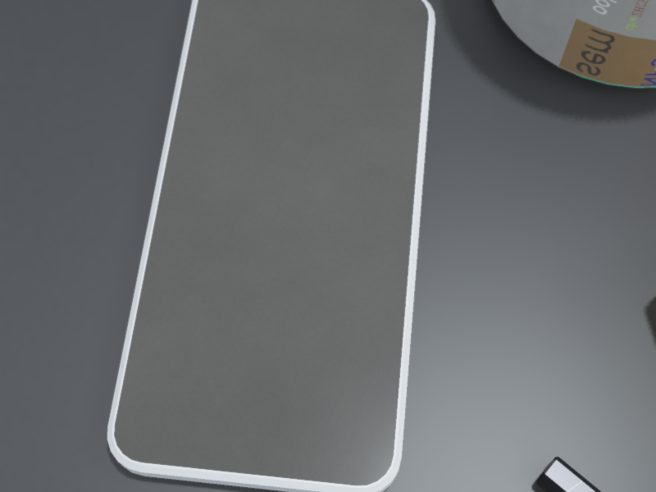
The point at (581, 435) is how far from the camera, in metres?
approximately 0.254 m
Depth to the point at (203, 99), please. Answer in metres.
approximately 0.286 m
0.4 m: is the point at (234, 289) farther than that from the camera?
no
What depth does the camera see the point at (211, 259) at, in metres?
approximately 0.265 m
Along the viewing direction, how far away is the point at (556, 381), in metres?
approximately 0.260 m
